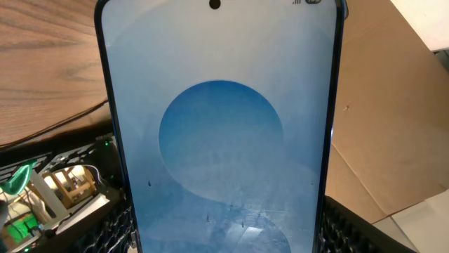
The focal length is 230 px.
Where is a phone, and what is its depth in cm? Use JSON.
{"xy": [220, 67], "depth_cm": 7.2}
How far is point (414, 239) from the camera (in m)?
2.223
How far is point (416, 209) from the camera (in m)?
2.434
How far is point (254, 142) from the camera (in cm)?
7.8
